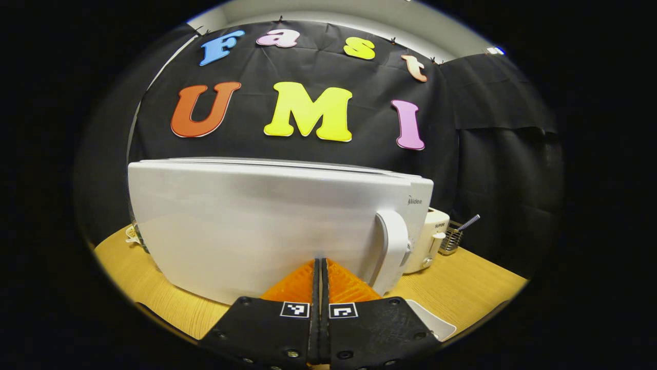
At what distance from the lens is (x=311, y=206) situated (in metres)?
0.127

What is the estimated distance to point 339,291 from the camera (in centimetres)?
8.5

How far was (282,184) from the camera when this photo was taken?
0.120 metres

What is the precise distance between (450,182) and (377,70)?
778 mm

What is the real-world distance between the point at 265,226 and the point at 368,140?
23.10 inches

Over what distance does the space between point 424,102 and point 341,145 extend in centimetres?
56.3

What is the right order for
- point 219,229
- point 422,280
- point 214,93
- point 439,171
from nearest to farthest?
point 219,229
point 422,280
point 214,93
point 439,171

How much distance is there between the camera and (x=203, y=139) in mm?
455

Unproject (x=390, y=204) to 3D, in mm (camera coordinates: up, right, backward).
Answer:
(-18, 59, -143)

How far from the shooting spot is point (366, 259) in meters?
0.148

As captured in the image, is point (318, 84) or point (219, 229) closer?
point (219, 229)

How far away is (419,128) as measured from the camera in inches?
25.29

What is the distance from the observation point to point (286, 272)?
135mm

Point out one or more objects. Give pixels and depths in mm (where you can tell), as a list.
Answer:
- white microwave [267,226]: 124 mm
- wire utensil basket [453,237]

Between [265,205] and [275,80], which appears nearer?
[265,205]

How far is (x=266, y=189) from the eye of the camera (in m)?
0.118

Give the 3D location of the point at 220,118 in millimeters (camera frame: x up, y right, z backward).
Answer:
(290, -391, -468)

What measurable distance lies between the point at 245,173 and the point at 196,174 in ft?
0.153
